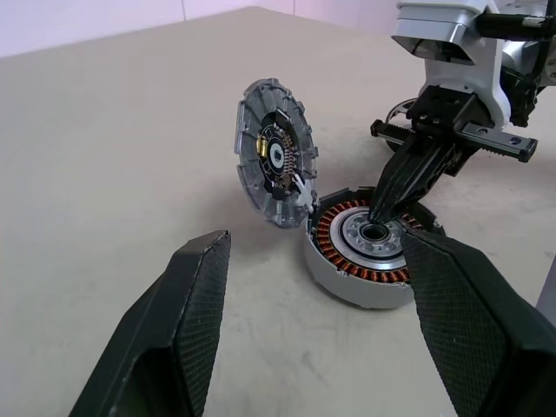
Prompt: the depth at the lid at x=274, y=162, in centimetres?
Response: roughly 17.2 centimetres

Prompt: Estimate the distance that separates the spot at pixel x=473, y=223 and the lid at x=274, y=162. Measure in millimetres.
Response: roughly 151 millimetres

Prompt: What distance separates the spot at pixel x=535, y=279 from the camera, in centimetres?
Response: roughly 19.7 centimetres

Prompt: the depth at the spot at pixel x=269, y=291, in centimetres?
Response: roughly 18.9 centimetres

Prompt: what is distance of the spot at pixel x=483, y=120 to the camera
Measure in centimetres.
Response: roughly 20.6 centimetres

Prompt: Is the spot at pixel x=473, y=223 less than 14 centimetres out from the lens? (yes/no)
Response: no

